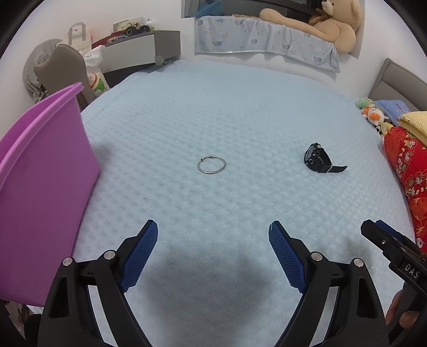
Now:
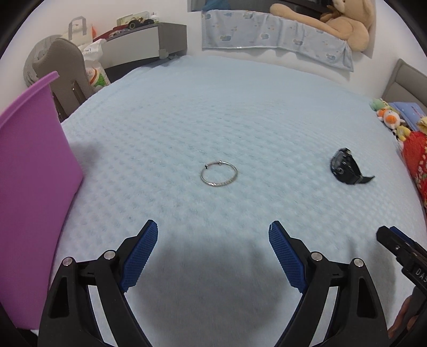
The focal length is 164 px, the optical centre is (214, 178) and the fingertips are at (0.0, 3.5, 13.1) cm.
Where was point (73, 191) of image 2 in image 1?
[90, 188]
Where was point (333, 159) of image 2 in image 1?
[307, 152]
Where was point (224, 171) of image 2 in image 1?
[216, 163]
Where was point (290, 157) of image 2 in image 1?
[268, 151]
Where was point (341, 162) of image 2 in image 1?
[311, 154]
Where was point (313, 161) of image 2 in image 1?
[288, 154]
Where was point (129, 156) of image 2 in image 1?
[139, 153]
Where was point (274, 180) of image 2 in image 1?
[254, 169]
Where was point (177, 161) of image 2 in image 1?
[179, 156]
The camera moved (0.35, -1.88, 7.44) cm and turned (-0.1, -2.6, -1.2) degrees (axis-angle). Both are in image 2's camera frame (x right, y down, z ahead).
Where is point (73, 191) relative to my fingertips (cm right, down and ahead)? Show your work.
Match in image 1: (90, 188)
Lens distortion: too large to triangulate
Estimated depth: about 18.8 cm
Right of the camera: about -22.4 cm
Down from the camera: about 2.1 cm
From the fingertips = (right, down, depth) - fingertips = (-22.4, 2.1, 18.8) - (0.0, 3.5, 13.1) = (-22.4, -1.4, 5.7) cm
Is that point where the fingertips would close? no
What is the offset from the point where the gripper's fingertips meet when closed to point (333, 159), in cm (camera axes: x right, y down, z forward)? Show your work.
Match in image 1: (307, 152)
Lens distortion: too large to triangulate
Estimated depth: about 25.0 cm
Right of the camera: about 22.9 cm
Down from the camera: about -3.6 cm
From the fingertips = (right, down, depth) - fingertips = (22.9, -3.6, 25.0) - (0.0, 3.5, 13.1) = (22.9, -7.1, 11.9) cm
Is that point where the fingertips would close? no
